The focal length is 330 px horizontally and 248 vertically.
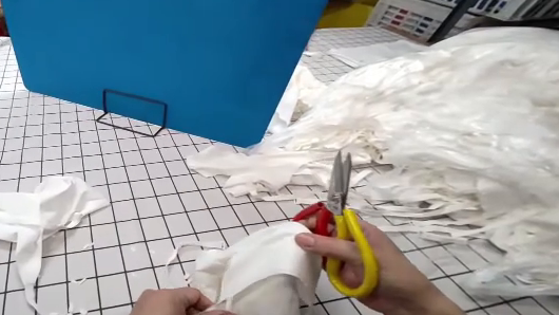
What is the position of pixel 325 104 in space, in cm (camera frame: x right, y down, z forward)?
(8.1, -13.7, 71.0)

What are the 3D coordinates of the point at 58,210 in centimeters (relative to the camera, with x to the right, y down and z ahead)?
(-32.5, 11.5, 44.4)

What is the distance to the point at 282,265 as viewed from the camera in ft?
1.16

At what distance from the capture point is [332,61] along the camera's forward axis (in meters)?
1.16

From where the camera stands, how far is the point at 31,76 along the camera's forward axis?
0.61 meters

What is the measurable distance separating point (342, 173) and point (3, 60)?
97.2 cm

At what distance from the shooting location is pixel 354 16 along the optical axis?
1.86m

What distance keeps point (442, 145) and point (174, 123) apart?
1.480 ft

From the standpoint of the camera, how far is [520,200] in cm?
65.7

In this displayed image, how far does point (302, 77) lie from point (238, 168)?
0.35 m

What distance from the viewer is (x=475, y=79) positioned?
0.75 meters

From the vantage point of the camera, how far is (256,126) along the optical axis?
2.107 feet

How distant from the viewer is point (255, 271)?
1.187 ft

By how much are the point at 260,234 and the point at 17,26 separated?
673 millimetres

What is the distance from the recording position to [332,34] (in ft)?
4.59

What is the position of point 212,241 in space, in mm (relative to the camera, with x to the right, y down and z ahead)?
(-97, 165, 509)

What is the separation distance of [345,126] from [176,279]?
0.48 metres
